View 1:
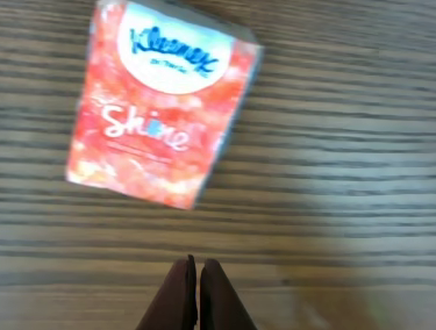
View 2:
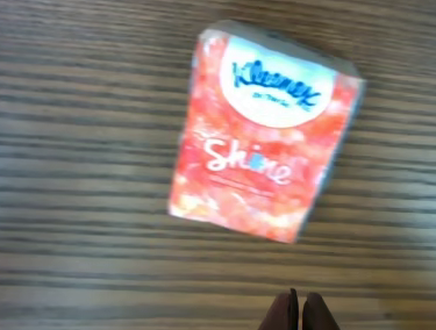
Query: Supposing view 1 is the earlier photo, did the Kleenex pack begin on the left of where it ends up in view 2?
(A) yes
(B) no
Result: (A) yes
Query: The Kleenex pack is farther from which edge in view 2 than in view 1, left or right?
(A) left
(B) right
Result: (A) left
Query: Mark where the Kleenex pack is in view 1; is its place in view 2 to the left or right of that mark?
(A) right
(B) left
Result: (A) right
